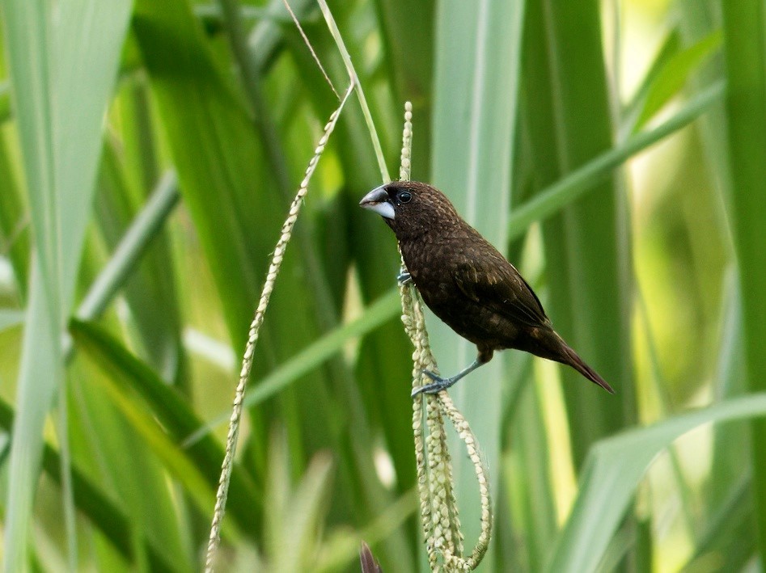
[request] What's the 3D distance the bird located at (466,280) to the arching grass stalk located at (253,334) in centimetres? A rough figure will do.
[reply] Around 14cm.
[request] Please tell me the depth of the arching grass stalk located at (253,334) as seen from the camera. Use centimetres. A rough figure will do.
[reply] Around 37cm.
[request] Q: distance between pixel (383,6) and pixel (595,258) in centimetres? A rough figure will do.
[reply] Around 16cm.
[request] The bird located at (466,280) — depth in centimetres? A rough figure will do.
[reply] Around 49cm.
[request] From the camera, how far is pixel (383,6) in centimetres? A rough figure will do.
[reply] Around 65cm.
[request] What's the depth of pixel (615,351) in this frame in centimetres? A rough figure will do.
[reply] Around 67cm.
